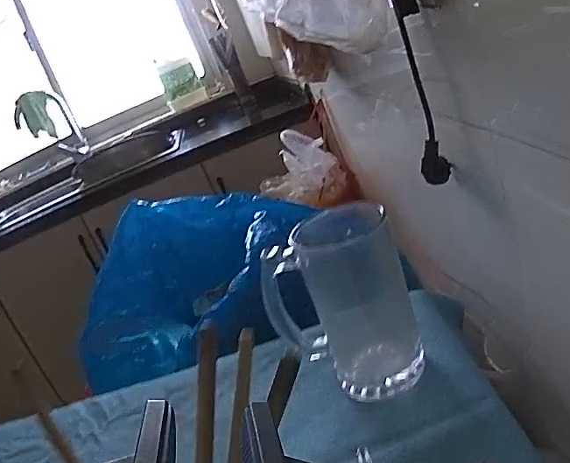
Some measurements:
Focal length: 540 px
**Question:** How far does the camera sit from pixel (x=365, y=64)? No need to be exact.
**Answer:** 81 cm.

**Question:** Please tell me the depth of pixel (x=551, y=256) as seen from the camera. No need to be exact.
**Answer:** It's about 46 cm away.

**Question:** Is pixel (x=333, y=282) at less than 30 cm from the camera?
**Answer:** No.

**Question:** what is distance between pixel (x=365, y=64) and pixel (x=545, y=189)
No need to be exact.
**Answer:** Roughly 45 cm in a straight line.

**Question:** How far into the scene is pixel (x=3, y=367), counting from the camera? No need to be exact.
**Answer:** Its depth is about 154 cm.

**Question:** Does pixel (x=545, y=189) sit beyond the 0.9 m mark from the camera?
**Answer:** No.

